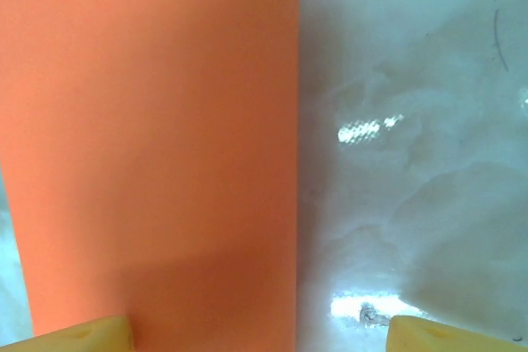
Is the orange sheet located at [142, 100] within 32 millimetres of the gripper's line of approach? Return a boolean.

false

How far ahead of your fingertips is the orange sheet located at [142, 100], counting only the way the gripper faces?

Close to 0.8 inches.

